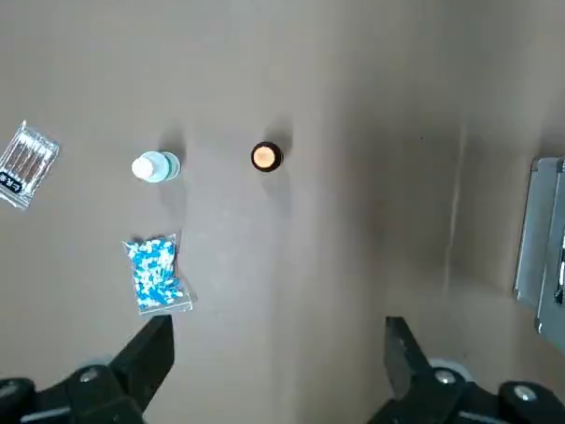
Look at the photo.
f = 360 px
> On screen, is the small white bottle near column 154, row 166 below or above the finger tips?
above
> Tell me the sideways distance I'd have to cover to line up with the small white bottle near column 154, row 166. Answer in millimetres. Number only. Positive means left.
+204
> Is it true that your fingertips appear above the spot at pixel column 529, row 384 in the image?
yes
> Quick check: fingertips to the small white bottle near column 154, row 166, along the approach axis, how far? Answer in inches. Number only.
14.2
